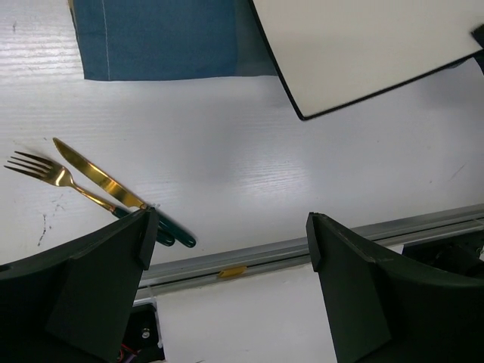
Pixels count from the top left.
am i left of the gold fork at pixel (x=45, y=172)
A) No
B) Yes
A

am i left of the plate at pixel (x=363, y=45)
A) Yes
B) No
A

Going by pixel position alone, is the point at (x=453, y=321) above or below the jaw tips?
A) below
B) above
A

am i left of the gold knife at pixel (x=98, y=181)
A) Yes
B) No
B

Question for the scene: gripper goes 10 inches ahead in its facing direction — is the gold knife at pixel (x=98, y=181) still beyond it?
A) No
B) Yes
A

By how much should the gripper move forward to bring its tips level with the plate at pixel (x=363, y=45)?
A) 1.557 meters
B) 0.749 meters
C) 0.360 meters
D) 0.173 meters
D

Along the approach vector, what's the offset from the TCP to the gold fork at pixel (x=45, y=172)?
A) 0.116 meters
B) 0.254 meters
A

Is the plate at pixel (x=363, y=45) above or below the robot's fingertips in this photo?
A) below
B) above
B

